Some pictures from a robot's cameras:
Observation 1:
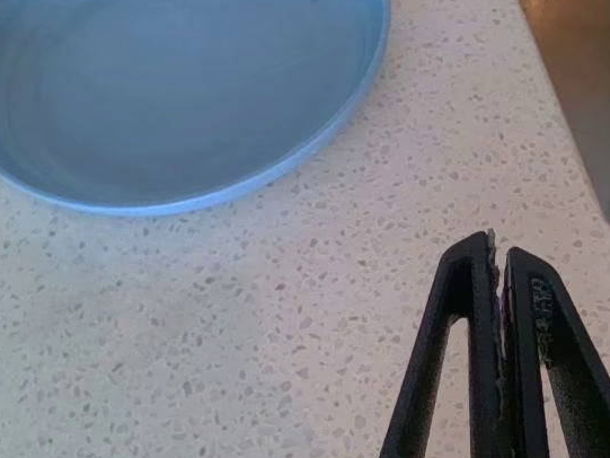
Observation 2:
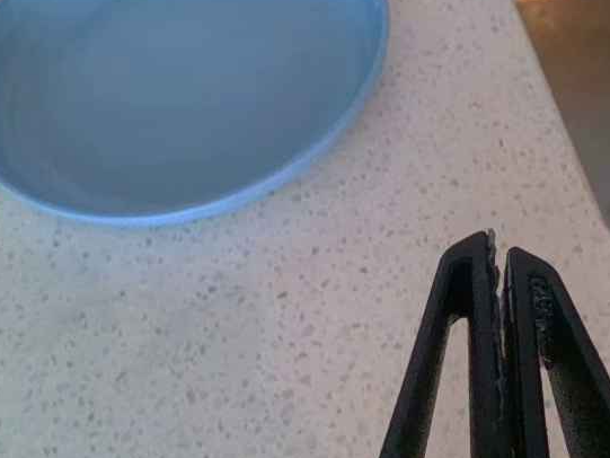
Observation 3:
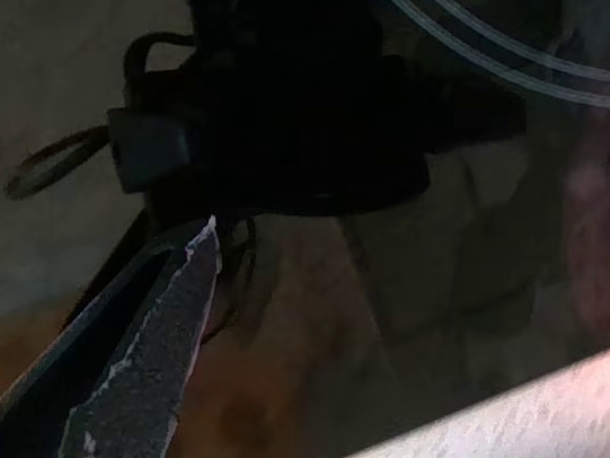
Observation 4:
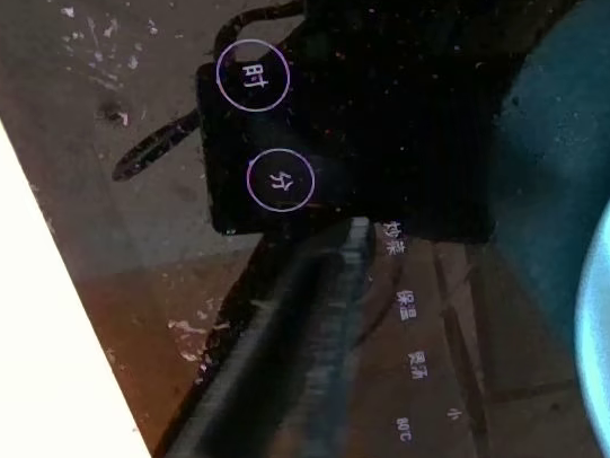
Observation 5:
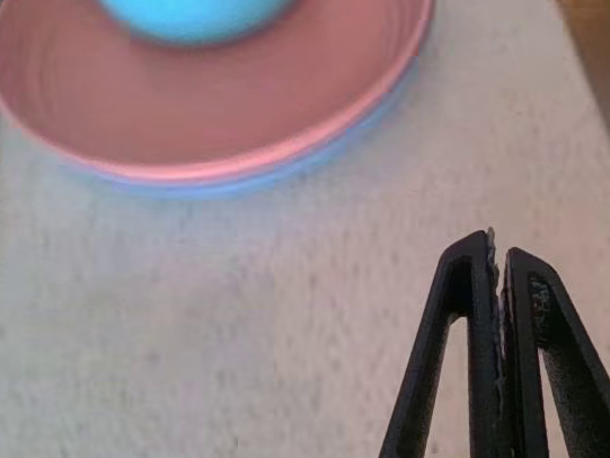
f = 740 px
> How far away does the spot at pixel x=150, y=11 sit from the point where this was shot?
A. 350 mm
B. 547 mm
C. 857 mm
A.
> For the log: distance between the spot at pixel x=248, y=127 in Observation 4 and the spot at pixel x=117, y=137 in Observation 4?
22 mm
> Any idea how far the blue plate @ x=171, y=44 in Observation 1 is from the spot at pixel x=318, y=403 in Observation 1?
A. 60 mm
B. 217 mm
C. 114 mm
B.
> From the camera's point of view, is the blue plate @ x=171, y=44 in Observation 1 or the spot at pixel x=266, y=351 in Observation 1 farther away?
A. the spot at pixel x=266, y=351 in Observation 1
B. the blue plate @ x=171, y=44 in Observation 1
B.
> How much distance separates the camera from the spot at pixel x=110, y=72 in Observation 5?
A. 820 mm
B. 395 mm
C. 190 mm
B.
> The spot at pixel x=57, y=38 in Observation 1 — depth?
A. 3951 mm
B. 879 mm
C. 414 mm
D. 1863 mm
C.
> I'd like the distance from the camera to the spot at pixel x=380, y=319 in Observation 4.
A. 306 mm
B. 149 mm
B.
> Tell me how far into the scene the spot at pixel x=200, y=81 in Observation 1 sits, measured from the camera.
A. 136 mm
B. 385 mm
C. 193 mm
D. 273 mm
B.
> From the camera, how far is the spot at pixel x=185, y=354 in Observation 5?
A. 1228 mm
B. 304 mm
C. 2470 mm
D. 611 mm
B.
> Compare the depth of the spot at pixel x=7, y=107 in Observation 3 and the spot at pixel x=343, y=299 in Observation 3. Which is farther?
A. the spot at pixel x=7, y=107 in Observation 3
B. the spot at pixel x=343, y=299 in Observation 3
B.
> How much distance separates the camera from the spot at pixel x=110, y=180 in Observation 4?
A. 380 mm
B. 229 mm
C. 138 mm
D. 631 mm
C.
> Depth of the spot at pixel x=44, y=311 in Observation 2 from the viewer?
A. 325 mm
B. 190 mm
A.
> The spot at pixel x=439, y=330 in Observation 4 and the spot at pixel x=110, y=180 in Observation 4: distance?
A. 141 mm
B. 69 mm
B.
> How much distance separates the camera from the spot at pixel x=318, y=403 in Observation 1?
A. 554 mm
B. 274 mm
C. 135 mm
B.
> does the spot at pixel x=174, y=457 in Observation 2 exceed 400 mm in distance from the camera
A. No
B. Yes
A.
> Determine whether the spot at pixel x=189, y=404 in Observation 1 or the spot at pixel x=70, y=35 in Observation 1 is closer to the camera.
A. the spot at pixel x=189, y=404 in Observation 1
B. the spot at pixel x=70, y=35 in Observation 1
A.
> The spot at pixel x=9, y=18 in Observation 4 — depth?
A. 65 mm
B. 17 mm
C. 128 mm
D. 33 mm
C.
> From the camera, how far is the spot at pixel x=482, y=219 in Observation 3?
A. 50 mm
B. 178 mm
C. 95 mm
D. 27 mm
B.
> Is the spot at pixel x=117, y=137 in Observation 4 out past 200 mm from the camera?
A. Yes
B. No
B.
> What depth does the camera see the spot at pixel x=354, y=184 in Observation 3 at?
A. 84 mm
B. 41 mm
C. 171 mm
C.
